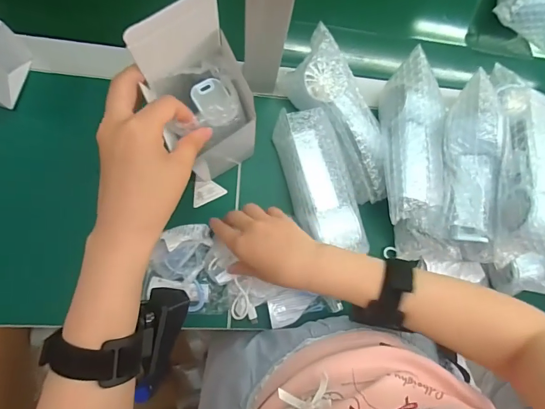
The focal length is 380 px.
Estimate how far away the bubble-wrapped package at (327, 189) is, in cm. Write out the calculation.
Endpoints: (297, 111), (337, 247)
True size ≈ 17.0 cm
Size in the image = √((337 − 297)² + (247 − 111)²) = 142 px
Depth = focal length × true size / size in the image = 380 × 17.0 / 142 = 45.5 cm
